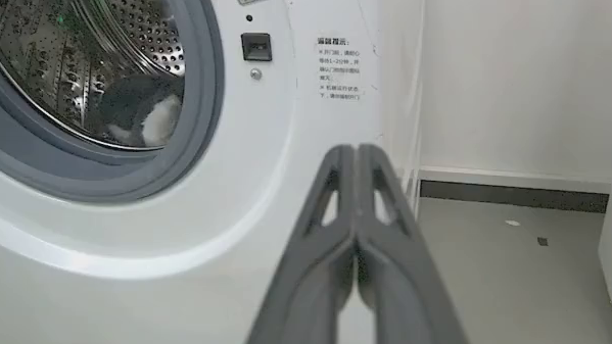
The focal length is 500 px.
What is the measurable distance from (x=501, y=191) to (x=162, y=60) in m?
0.661

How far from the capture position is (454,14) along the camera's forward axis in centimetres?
79.8

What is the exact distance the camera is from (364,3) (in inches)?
12.77

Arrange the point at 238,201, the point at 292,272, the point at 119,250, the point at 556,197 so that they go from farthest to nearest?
the point at 556,197, the point at 119,250, the point at 238,201, the point at 292,272

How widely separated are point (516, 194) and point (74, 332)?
30.25 inches

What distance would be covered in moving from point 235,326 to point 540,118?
0.628m

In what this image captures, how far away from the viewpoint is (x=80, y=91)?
65.5 cm

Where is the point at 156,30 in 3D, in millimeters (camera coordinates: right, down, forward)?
(-202, -194, 690)

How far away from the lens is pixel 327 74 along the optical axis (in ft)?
1.176

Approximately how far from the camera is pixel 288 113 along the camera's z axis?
0.406m

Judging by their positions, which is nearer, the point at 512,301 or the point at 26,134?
the point at 26,134

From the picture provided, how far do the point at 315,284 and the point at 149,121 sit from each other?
0.554 metres

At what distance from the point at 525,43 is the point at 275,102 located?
56.3cm

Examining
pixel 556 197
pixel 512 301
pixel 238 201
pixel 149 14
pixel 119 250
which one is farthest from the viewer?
pixel 556 197

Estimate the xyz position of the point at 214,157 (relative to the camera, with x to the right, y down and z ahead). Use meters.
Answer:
(-0.081, -0.014, 0.458)

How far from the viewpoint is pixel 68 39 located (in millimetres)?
652

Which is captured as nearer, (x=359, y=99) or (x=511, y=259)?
(x=359, y=99)

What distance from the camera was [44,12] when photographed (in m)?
0.616

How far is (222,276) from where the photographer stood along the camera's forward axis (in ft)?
1.649

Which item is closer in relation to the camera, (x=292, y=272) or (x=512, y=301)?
(x=292, y=272)

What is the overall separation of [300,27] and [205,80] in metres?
0.106

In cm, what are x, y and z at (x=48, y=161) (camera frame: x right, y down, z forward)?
(-27.1, -1.2, 55.3)

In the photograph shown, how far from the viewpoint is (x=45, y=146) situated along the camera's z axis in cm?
57.8
